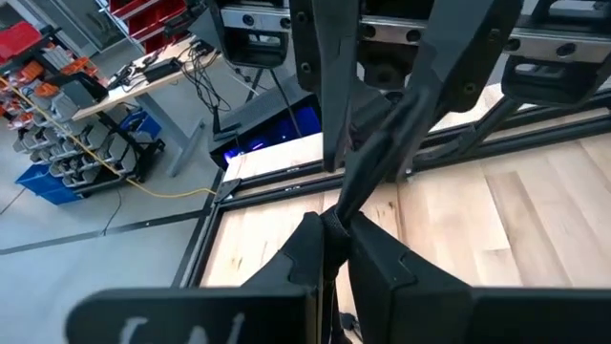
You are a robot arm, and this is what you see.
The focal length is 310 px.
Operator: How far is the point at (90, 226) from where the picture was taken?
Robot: About 278.9cm from the camera.
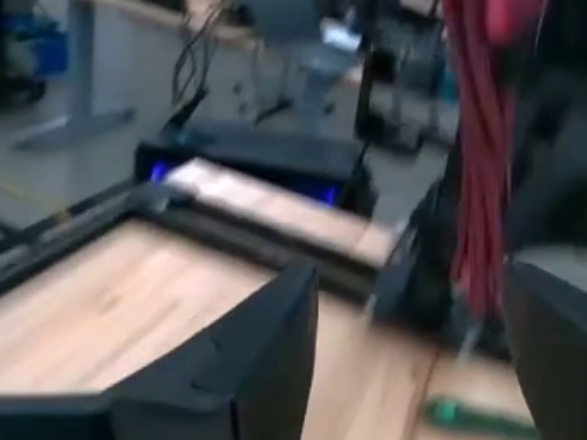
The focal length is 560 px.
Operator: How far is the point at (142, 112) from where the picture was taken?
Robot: About 330.1cm from the camera.
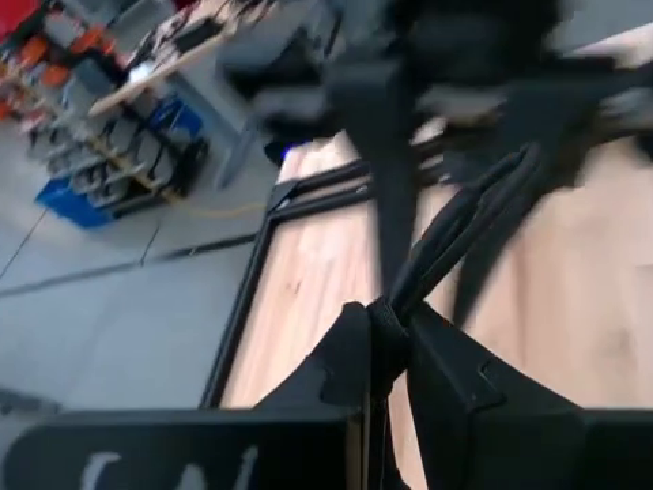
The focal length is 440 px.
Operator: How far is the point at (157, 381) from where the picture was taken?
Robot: About 215.1cm from the camera.
